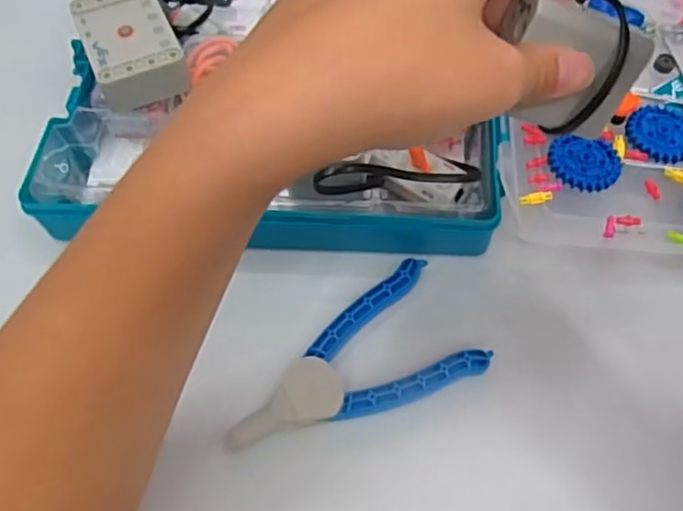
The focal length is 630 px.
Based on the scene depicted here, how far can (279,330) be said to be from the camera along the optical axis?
0.346 metres

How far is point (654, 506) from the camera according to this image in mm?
299

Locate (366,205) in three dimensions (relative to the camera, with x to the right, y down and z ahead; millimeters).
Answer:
(14, -27, 337)

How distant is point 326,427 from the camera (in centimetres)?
32.6

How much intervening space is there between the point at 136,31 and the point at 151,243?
9.19 inches

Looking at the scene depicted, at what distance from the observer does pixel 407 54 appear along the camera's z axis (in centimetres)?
16.4

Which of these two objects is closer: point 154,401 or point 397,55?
point 397,55

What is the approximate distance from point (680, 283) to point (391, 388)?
171 millimetres

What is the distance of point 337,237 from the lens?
344 millimetres

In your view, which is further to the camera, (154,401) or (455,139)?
(455,139)

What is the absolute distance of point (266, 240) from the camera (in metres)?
0.341

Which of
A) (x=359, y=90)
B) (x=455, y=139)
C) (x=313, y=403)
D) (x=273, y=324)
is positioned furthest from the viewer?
(x=455, y=139)

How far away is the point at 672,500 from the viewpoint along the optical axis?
298mm

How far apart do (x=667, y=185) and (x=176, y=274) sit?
0.285 m

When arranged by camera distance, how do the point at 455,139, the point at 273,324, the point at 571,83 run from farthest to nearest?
the point at 455,139, the point at 273,324, the point at 571,83

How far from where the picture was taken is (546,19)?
0.714ft

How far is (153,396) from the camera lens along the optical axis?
23.3 cm

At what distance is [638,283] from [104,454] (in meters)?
0.280

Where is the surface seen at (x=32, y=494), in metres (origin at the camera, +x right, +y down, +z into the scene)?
(-0.105, 0.081, 0.218)

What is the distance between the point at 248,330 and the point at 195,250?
0.527 feet

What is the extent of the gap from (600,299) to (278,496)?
0.654 feet

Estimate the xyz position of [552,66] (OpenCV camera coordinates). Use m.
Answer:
(0.073, -0.066, 0.217)

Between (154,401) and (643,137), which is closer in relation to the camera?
(154,401)
